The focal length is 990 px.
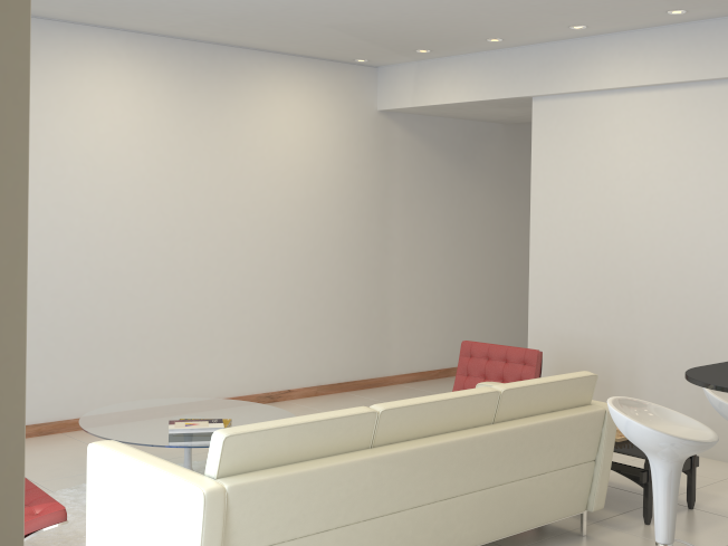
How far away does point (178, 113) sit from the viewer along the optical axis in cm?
834

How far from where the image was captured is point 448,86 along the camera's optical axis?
898cm

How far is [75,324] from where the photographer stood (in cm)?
789

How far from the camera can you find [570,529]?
5577mm

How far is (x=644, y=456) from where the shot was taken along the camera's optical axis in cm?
554

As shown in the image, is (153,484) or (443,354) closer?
(153,484)

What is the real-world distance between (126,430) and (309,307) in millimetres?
3394

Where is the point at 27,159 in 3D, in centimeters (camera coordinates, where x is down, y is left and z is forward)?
(-19, 55, 164)

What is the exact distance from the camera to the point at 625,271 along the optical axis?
7.67 metres

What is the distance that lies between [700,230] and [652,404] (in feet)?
11.0

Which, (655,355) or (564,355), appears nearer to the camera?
(655,355)

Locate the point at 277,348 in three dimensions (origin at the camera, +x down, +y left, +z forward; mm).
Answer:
(691, 788, 9151)

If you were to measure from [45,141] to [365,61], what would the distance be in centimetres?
320

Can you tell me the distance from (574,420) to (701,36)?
3.40 m

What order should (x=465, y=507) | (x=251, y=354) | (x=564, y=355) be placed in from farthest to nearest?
1. (x=251, y=354)
2. (x=564, y=355)
3. (x=465, y=507)

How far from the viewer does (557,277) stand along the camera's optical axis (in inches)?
323

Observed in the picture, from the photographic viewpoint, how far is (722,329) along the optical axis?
7.05 metres

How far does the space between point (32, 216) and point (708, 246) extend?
5052 millimetres

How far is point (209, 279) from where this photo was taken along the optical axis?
28.3 feet

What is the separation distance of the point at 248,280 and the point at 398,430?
4681mm

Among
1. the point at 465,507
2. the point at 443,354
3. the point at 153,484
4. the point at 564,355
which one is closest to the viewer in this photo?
the point at 153,484

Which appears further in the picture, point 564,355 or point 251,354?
point 251,354

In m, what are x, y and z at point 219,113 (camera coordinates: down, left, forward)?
(-1.39, 1.25, 8.60)
